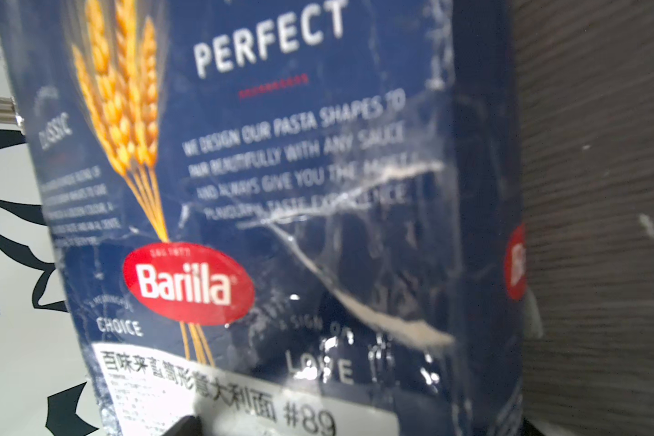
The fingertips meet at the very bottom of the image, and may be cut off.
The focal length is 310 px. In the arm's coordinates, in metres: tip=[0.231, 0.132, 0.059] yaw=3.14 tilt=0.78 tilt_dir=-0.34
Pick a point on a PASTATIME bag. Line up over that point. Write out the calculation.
PASTATIME bag: at (273, 130)
Going straight down, the gripper lands at: (352, 428)
Error right in the picture ≈ 0.005 m, ignoring height (the point only appears left of the landing spot because of the viewpoint)
Error up in the picture ≈ 0.078 m
Picture right, in the arm's axes = (cos(yaw), sin(yaw)) = (cos(3.14), sin(3.14)) = (-1.000, 0.002)
Picture up, in the arm's axes = (-sin(yaw), cos(yaw)) = (-0.002, -1.000)
Move = error right × picture right + error up × picture up = 0.005 × (-1.000, 0.002) + 0.078 × (-0.002, -1.000) = (-0.005, -0.078) m
Goal = tip + move = (0.231, 0.132) + (-0.005, -0.078) = (0.226, 0.054) m
Length of the move = √((-0.005)² + (-0.078)²) = 0.078 m
Lined up before the move (within 0.02 m)? 0.078 ≥ 0.02, so no
